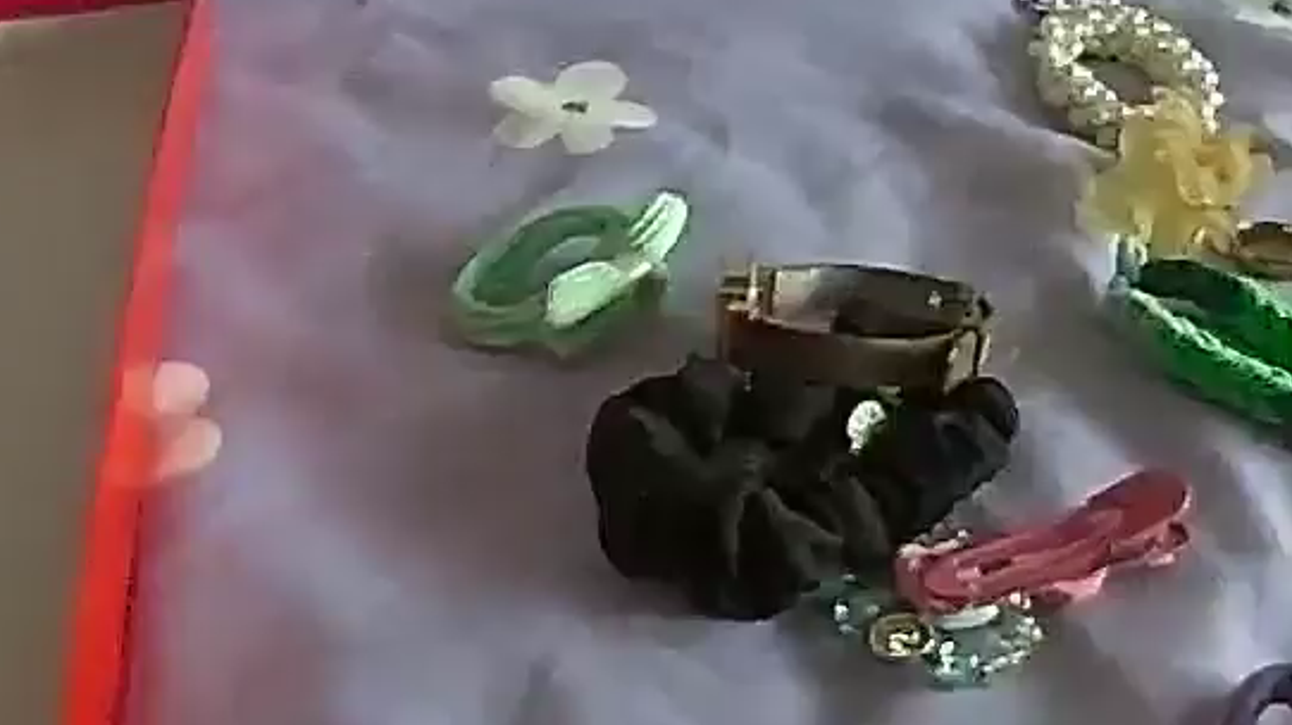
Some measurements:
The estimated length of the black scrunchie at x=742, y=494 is seven centimetres.
